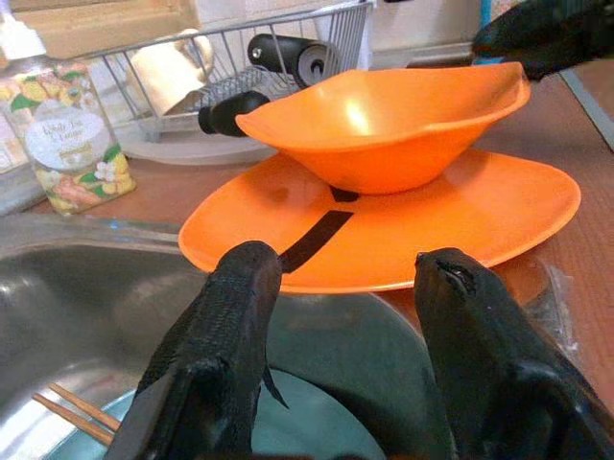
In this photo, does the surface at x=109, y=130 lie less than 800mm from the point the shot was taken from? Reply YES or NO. YES.
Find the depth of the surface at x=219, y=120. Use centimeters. 39.7cm.
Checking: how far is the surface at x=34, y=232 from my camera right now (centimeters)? 33.0cm.
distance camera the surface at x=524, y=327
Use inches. 2.6in.
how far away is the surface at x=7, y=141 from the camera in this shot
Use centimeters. 41.5cm.
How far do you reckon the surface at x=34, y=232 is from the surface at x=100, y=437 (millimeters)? 180mm.
